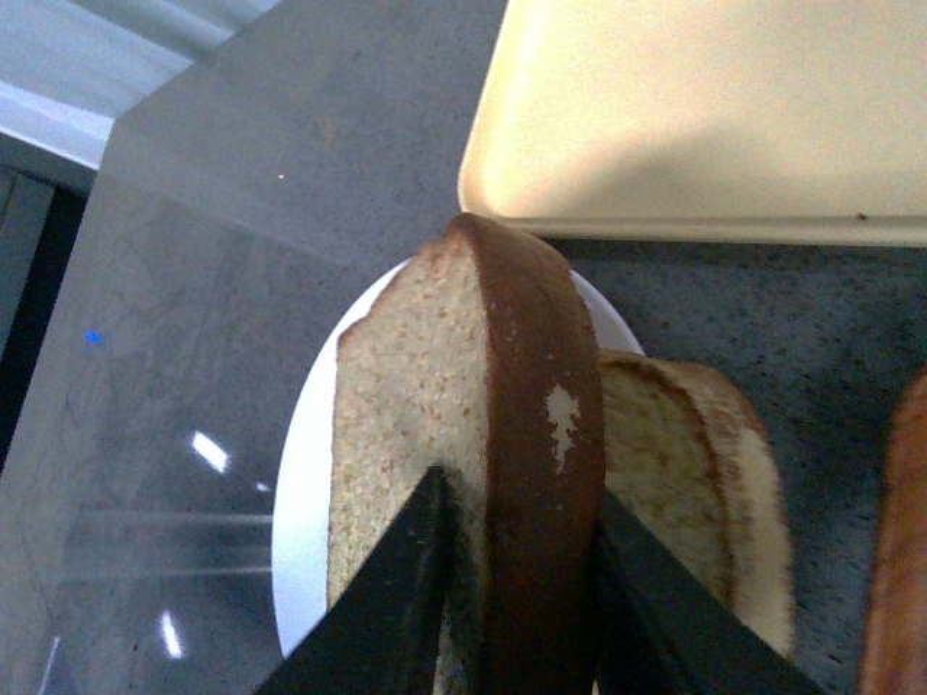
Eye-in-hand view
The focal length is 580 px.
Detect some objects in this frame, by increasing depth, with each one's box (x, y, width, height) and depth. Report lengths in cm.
- beige tray: [459, 0, 468, 245], 17.3 cm
- white plate: [272, 262, 371, 392], 29.0 cm

